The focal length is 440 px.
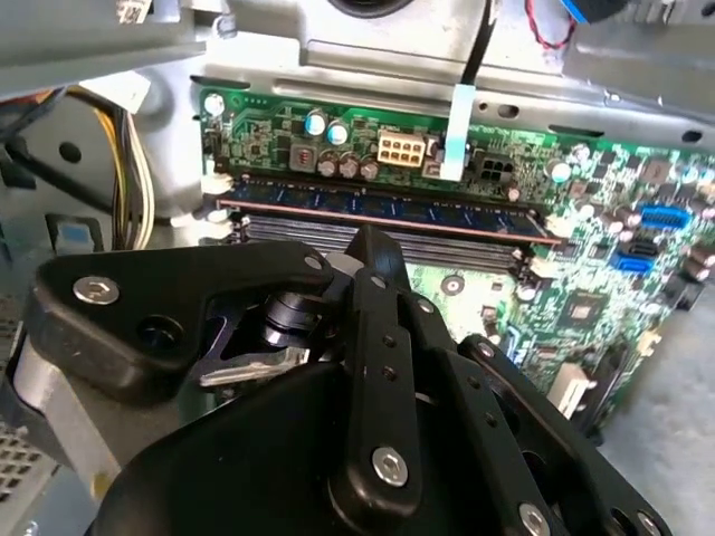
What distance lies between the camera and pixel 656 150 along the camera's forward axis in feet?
0.631

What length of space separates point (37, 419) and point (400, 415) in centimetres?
5.8

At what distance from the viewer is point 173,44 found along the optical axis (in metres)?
0.146

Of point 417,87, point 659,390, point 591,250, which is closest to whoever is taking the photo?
point 417,87

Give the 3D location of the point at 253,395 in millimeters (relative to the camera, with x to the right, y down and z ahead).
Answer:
(-17, 21, 73)

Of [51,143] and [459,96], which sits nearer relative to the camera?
[459,96]

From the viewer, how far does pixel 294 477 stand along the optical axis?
0.062 metres

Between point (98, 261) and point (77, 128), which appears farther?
point (77, 128)

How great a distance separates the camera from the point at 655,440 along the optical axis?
24.2cm

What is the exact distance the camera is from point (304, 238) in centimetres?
20.7

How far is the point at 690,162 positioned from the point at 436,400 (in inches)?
7.21

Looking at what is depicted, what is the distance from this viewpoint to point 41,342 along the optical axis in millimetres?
65

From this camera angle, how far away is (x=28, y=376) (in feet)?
0.224

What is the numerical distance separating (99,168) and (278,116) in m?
0.093

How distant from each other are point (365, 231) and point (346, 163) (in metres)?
0.043

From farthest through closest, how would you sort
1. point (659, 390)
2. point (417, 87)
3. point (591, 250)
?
1. point (659, 390)
2. point (591, 250)
3. point (417, 87)

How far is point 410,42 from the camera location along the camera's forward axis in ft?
0.606

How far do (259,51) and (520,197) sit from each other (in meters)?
0.129

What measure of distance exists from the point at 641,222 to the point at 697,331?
0.224ft

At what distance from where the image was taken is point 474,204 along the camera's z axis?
7.69 inches

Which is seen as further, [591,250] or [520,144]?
[591,250]

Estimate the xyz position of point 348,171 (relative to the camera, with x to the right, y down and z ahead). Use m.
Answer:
(-0.003, -0.040, 0.184)

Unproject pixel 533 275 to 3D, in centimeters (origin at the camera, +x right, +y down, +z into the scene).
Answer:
(8.2, 0.4, 20.4)
